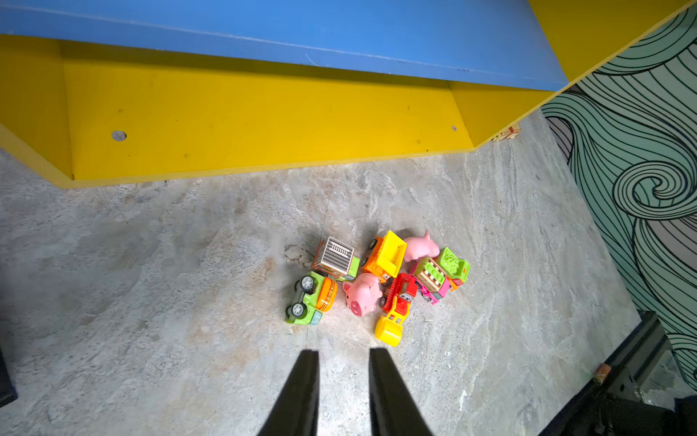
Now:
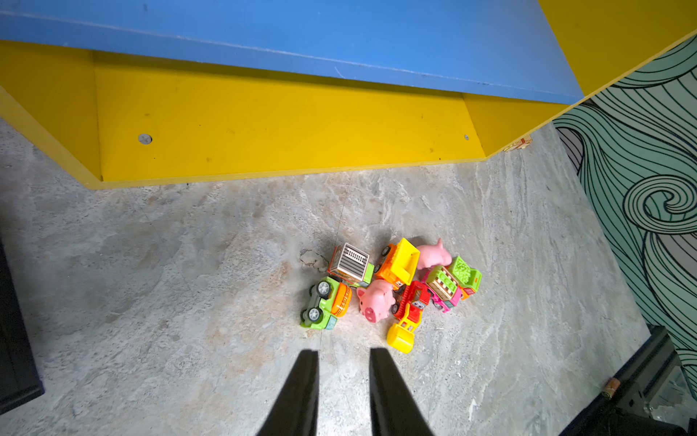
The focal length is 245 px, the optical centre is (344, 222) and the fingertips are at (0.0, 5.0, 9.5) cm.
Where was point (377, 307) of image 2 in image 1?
[363, 300]
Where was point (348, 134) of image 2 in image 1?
[332, 127]
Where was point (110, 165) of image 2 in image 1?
[82, 164]
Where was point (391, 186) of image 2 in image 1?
[378, 179]
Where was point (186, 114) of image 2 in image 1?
[162, 109]
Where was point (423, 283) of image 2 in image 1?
[410, 275]
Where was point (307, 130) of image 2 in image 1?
[290, 123]
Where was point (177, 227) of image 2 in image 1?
[155, 225]
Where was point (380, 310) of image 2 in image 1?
[366, 303]
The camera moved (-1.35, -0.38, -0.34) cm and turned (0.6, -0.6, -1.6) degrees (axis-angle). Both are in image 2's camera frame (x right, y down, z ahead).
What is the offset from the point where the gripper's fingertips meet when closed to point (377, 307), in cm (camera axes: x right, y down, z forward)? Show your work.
Match in image 1: (363, 300)
Lens distortion: small
Corrected for the turn = (363, 300) rotated by (-0.6, 0.6, 1.6) degrees = (363, 303)
Shift in x = 363 - 377 = -14 px
Pixels from centre = 363 - 344 = 19 px
Depth = (focal length * move right - pixels from centre * move ahead) / shift = (245 * (-1.35) - 19 * (-0.34)) / (-14) = (-330.75 - (-6.46)) / (-14) = -324.29 / (-14) = 23.2 cm
Right of the camera ≈ 3.2 cm
Down from the camera ≈ 7.5 cm
From the fingertips = (right, down, depth) - fingertips = (3.2, 7.5, 23.2) - (0.0, 5.0, 9.5) = (3.2, 2.5, 13.7) cm
Between the fingers? no
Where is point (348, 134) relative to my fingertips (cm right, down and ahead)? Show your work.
Match in image 1: (332, 127)
Lens distortion: small
Corrected for the turn = (332, 127) rotated by (-0.6, 0.6, 1.6) degrees = (337, 130)
Shift in x = 337 - 348 = -11 px
Pixels from centre = 337 - 344 = -7 px
Depth = (focal length * move right - pixels from centre * move ahead) / shift = (245 * (-1.35) - (-7) * (-0.34)) / (-11) = (-330.75 - 2.38) / (-11) = -333.13 / (-11) = 30.3 cm
Right of the camera ≈ 0.5 cm
Down from the camera ≈ -10.2 cm
From the fingertips = (right, down, depth) - fingertips = (0.5, -10.2, 30.3) - (0.0, 5.0, 9.5) = (0.5, -15.2, 20.8) cm
Between the fingers? no
